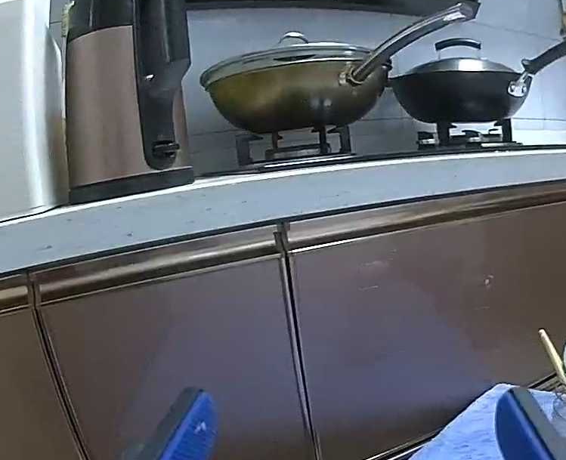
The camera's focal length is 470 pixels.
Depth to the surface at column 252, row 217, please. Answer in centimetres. 46.0 cm
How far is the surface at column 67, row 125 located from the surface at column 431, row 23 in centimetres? 45.0 cm
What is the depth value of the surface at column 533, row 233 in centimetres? 61.5 cm
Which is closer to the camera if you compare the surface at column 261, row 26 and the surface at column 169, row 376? The surface at column 169, row 376
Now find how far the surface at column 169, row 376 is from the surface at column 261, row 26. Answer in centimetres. 85.1 cm
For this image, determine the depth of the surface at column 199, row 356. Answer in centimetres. 46.3 cm
